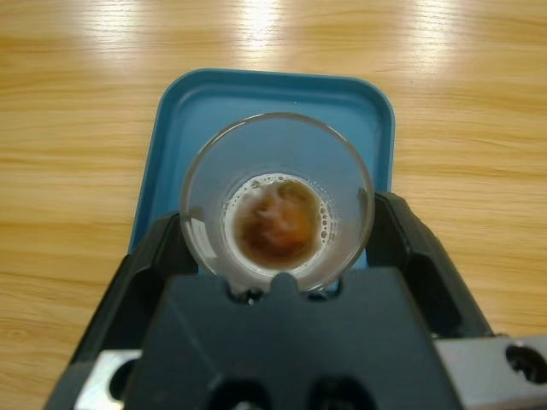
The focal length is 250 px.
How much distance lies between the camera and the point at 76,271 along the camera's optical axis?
7.53 inches

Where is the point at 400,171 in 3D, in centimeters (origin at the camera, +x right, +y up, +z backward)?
(8.7, 3.6, -18.2)

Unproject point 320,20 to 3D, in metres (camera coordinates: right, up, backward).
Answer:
(0.034, 0.165, -0.207)

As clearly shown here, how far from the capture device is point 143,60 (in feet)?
0.710

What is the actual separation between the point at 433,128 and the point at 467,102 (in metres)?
0.033

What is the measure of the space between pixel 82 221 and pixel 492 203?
301mm

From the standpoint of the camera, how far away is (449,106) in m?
0.186

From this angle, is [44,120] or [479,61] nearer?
[479,61]

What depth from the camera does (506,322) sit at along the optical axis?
0.161 m

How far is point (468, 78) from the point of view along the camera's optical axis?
18.8 centimetres

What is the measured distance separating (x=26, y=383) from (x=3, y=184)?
162mm

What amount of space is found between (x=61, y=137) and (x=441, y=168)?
11.92 inches

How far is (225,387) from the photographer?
41 millimetres

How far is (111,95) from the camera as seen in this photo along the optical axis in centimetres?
21.4

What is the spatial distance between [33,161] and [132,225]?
0.111 meters

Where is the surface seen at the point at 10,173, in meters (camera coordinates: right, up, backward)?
(-0.230, 0.041, -0.211)

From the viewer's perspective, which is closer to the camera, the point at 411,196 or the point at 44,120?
the point at 411,196

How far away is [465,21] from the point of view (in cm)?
19.5

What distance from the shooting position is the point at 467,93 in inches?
7.34

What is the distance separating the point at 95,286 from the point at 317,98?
0.218 meters

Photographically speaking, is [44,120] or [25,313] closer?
[25,313]
